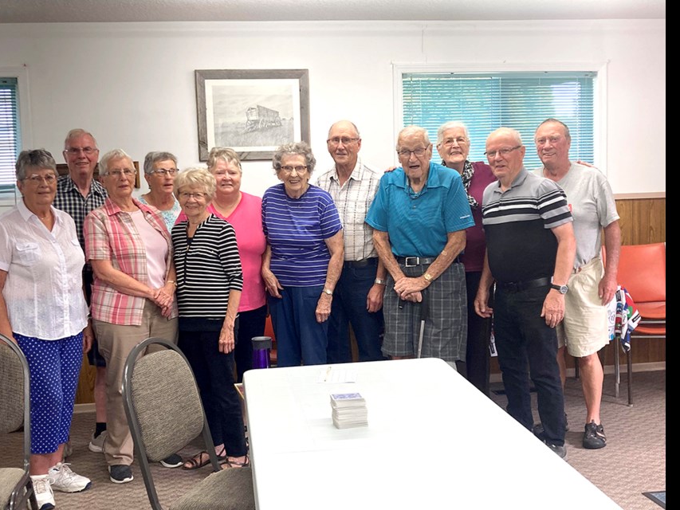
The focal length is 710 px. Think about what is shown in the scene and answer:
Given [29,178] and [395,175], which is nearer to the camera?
[29,178]

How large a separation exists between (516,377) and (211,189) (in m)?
1.71

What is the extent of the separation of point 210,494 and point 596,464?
6.70 ft

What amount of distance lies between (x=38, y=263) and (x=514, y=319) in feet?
6.91

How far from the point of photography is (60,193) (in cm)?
355

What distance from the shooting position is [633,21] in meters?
5.42

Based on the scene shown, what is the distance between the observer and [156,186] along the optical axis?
11.7 feet

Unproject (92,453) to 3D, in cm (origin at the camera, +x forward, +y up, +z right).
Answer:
(367, -104, -129)

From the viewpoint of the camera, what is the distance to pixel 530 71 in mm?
5413

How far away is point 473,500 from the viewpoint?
1.36 metres

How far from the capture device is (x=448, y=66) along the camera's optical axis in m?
5.29

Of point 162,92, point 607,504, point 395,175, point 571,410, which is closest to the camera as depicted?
point 607,504

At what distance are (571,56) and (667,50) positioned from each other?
463cm

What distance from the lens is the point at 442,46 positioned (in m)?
5.25

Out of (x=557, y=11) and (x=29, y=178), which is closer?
(x=29, y=178)

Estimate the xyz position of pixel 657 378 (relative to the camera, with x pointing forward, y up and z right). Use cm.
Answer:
(482, -84, 215)

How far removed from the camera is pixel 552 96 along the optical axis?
18.0 feet

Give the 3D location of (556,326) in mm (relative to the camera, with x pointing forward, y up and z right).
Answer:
(3361, -338, 1022)

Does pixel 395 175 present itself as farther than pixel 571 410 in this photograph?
No

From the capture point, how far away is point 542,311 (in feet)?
10.7

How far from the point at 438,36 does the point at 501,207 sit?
2.41m

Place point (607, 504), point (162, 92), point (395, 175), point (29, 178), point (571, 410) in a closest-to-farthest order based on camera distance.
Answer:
point (607, 504) → point (29, 178) → point (395, 175) → point (571, 410) → point (162, 92)

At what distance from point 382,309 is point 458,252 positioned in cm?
51
